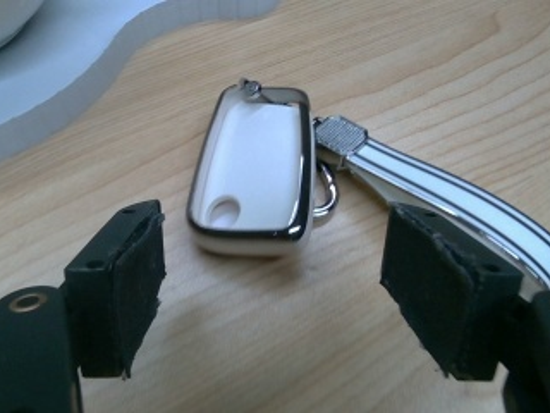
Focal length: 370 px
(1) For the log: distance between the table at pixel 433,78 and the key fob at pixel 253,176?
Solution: 0.112 meters
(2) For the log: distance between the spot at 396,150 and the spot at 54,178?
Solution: 0.134 meters
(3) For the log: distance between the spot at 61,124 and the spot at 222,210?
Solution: 0.085 meters
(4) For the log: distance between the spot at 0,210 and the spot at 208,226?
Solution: 0.081 meters
